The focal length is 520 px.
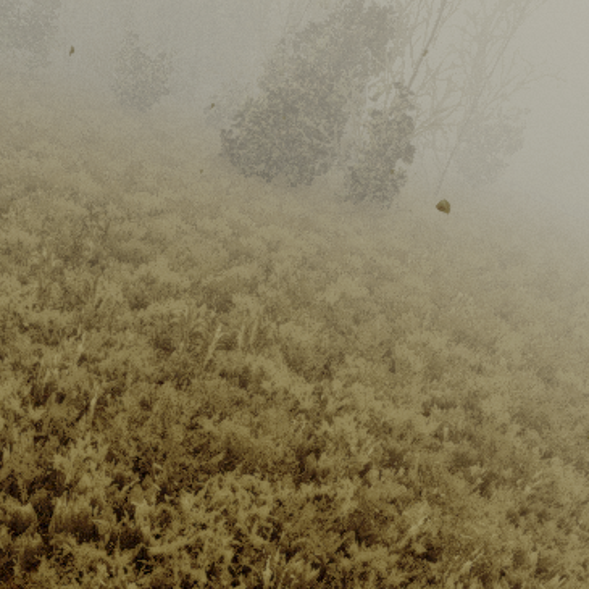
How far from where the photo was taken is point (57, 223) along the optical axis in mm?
8501

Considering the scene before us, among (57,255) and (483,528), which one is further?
(57,255)

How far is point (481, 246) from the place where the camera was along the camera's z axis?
17022 mm

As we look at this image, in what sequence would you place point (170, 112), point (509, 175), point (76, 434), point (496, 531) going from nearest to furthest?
point (76, 434)
point (496, 531)
point (170, 112)
point (509, 175)

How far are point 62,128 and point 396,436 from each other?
1578cm

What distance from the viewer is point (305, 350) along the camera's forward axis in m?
6.87

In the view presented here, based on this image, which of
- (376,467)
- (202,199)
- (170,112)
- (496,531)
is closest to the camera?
(496,531)

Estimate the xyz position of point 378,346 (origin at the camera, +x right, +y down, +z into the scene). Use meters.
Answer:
(1.26, 0.84, 8.24)

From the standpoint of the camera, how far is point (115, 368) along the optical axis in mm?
5499

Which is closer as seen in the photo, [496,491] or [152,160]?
[496,491]

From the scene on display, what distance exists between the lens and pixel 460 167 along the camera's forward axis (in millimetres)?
34024

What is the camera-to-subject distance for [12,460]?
3.75 metres

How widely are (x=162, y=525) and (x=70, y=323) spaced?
3.14 metres

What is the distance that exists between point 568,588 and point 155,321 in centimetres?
515

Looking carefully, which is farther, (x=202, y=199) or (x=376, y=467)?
(x=202, y=199)

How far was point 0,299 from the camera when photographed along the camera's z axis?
5436 millimetres

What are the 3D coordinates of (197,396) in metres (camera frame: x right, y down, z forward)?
(-1.03, 1.08, 5.28)

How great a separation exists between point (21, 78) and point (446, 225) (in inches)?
783

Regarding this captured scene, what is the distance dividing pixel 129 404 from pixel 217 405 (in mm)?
901

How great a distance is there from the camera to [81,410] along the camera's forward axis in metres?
4.86

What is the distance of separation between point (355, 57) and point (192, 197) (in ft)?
31.4

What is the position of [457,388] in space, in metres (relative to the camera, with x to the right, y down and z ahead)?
(2.19, 1.32, 7.32)

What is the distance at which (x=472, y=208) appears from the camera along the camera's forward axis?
25.5 meters
